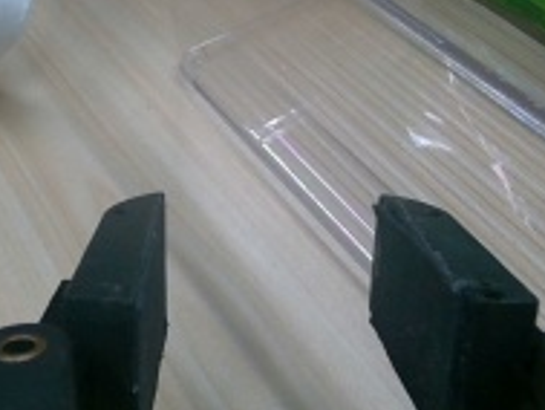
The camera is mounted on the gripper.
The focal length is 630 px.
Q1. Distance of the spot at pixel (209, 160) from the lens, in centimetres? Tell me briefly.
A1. The distance from the camera to the spot at pixel (209, 160) is 19.9 centimetres.

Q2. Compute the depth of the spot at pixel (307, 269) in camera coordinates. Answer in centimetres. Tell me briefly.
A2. Looking through the camera, the spot at pixel (307, 269) is about 17.5 centimetres away.

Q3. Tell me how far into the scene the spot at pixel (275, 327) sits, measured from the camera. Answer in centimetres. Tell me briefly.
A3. From the viewpoint of this photo, the spot at pixel (275, 327) is 16.4 centimetres away.

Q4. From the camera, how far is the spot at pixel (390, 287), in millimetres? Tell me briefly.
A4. The camera sees the spot at pixel (390, 287) at a depth of 96 millimetres.

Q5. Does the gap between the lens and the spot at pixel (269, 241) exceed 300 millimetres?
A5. no

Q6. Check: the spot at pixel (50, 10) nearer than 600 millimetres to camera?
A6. yes

